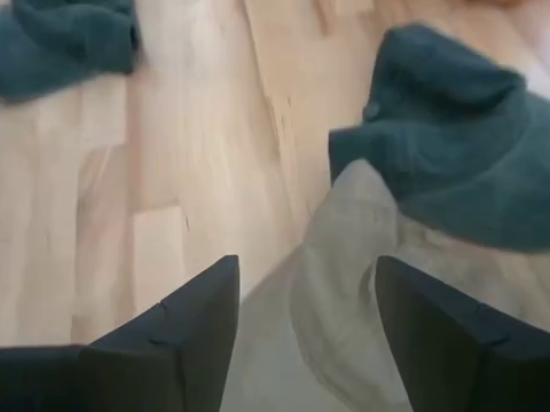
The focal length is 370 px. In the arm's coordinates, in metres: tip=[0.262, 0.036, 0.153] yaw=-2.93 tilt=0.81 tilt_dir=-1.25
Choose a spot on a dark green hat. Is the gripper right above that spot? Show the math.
Dark green hat: pixel (481, 144)
Going straight down, the gripper lands at: (320, 329)
Offset right in the image: about 0.116 m
Offset up in the image: about 0.118 m
Image right, in the arm's axes = (cos(yaw), sin(yaw)) = (cos(-2.93), sin(-2.93)) = (-0.978, -0.210)
Image up, in the arm's axes = (-sin(yaw), cos(yaw)) = (0.210, -0.978)
Move = offset right * image right + offset up * image up = 0.116 * (-0.978, -0.210) + 0.118 * (0.210, -0.978) = (-0.089, -0.140) m
Target = tip + move = (0.262, 0.036) + (-0.089, -0.140) = (0.173, -0.104) m
Length of the move = sqrt((-0.089)^2 + (-0.140)^2) = 0.166 m
Lined up (within 0.02 m)? 0.166 >= 0.02, so no
